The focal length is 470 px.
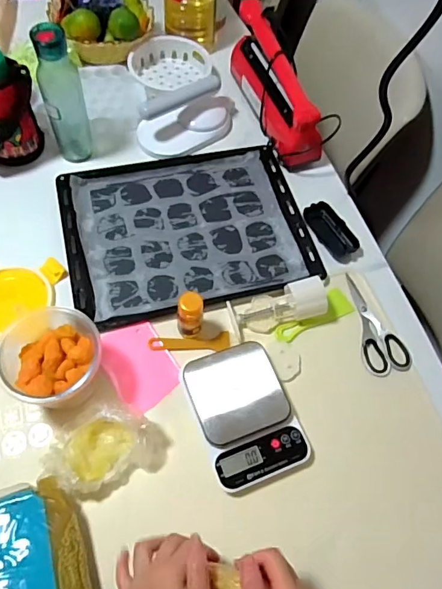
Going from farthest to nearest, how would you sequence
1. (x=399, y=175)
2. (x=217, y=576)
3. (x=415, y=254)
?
(x=399, y=175), (x=415, y=254), (x=217, y=576)

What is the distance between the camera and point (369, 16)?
0.907 meters

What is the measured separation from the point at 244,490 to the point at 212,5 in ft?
2.981

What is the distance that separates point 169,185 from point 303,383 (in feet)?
1.363

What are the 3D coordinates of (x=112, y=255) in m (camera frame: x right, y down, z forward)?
(-0.176, -0.064, 0.754)

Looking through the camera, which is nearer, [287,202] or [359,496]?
[359,496]

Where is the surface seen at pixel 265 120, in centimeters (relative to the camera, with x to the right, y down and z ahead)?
(8.4, -33.2, 88.6)

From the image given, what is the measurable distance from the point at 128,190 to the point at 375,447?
1.880 feet

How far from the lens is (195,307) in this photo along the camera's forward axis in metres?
0.632

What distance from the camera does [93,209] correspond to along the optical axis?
78.7 centimetres

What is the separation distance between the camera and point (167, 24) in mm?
990

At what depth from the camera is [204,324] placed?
0.699 meters

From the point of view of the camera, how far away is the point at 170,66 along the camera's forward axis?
38.35 inches

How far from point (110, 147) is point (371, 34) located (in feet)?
1.833

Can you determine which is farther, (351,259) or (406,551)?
(351,259)

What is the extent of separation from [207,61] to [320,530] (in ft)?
2.820

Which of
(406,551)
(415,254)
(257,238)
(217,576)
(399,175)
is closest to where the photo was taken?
(217,576)

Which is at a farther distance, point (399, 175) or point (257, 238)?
point (399, 175)

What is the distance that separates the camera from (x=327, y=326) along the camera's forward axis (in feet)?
2.371

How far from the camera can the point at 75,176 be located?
0.800 m

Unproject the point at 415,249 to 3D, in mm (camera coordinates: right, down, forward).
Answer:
(406, -94, 974)

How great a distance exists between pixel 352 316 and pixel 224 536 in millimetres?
369

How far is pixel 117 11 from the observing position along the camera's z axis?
860 mm
